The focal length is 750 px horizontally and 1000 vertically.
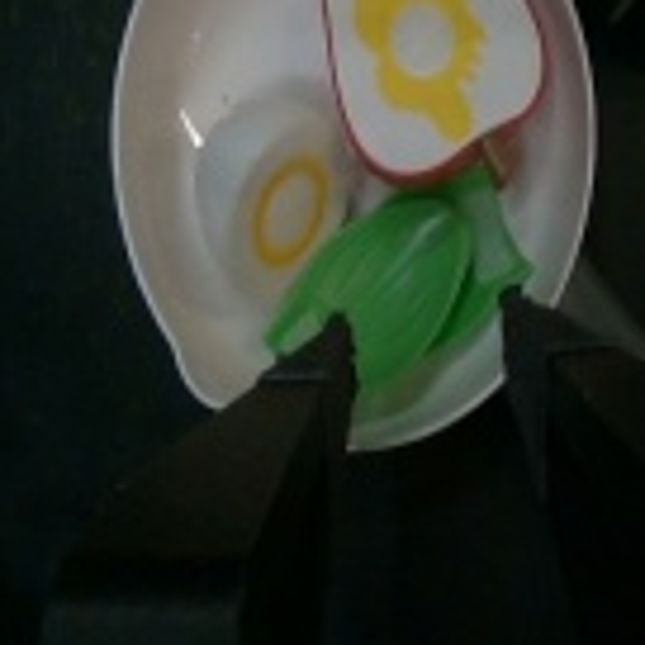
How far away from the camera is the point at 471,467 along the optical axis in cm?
19.9

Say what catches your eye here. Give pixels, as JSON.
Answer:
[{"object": "green leaf", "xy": [400, 277]}, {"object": "white bowl", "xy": [187, 135]}]

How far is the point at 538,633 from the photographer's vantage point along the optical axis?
199 millimetres

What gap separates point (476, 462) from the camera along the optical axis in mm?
199

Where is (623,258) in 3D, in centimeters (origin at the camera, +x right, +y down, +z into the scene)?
(8.3, -1.3, 19.8)

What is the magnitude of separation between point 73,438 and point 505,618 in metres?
0.12

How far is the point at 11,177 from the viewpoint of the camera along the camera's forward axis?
0.678ft

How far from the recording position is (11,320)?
0.676ft

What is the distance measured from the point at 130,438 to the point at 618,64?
153 millimetres

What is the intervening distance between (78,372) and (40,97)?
2.22 inches

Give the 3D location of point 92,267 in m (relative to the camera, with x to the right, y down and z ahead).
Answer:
(-0.060, -0.011, 0.205)

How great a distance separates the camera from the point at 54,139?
0.21 m

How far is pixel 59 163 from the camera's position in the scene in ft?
0.68

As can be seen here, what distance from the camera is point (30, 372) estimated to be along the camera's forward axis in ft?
0.68

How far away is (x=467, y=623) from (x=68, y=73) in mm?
154
